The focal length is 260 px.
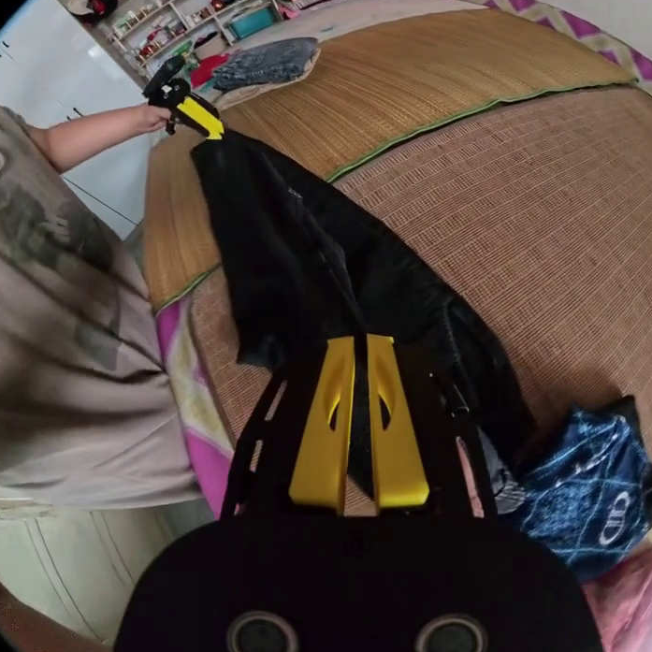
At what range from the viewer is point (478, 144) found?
0.41m

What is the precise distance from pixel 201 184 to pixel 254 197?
0.24 metres

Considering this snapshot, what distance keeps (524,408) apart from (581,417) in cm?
8.3

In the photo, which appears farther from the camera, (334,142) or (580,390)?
(334,142)

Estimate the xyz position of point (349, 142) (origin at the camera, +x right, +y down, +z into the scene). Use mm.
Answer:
(39, -407, 506)

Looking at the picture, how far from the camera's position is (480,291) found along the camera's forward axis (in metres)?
0.35

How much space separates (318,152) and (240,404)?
54.7 centimetres

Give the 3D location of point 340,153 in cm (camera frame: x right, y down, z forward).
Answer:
(2.0, -37.2, 50.4)

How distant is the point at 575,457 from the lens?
0.643ft

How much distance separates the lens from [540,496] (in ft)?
0.65

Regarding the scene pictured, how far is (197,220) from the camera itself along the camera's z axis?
0.60 metres

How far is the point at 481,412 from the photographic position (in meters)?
0.29

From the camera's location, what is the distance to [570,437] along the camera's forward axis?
209mm

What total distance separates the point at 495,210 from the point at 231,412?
0.59m

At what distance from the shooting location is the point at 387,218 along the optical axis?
431 millimetres

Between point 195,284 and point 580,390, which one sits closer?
point 580,390

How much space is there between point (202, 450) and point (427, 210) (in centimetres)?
61.6

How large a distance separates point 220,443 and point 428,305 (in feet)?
1.44

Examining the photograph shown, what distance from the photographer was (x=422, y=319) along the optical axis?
35.1 centimetres

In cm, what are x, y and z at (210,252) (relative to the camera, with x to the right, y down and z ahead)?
(-26.1, -16.5, 55.7)

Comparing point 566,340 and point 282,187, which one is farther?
point 282,187
